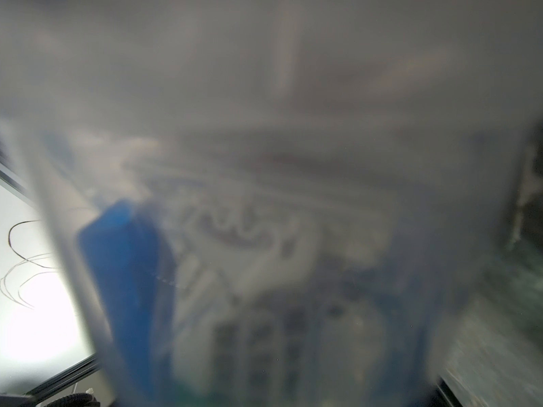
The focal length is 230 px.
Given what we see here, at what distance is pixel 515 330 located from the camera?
0.225 feet

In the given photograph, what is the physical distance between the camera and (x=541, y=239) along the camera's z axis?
0.050 metres

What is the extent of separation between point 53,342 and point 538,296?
2.800 feet

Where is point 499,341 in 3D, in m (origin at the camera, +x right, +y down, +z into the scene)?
(0.080, 0.045, 0.078)

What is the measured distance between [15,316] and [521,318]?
795 millimetres

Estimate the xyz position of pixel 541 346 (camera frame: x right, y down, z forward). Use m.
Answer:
(0.076, 0.038, 0.063)

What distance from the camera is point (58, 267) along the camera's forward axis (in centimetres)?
44.0

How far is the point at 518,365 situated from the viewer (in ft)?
0.244

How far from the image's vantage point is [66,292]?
19.78 inches

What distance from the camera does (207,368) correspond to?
77mm

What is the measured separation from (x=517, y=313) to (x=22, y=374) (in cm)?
98.9

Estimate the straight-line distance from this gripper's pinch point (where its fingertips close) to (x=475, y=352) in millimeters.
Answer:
85

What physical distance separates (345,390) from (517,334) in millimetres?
57

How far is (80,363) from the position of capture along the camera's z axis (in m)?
0.645

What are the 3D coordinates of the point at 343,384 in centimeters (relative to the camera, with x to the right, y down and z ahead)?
(2.6, 6.0, 8.1)

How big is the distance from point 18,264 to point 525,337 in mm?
681

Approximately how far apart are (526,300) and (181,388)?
0.096 meters

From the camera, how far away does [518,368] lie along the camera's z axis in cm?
7.5

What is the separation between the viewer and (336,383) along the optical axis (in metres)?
0.089
